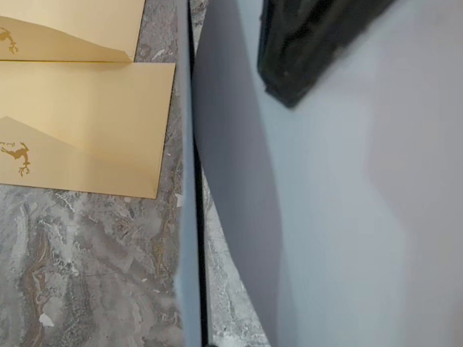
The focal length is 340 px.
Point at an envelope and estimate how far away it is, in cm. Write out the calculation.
Location: (49, 124)
Edge pixels: (39, 186), (51, 62)
Size in the image = √((51 - 39)² + (186 - 62)²) = 125 px
True size ≈ 10.7 cm
Distance from the camera = focal length · true size / size in the image = 340 · 10.7 / 125 = 29.1 cm
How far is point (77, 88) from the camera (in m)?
0.292
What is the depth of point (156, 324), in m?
0.231
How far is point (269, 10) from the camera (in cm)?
9.0
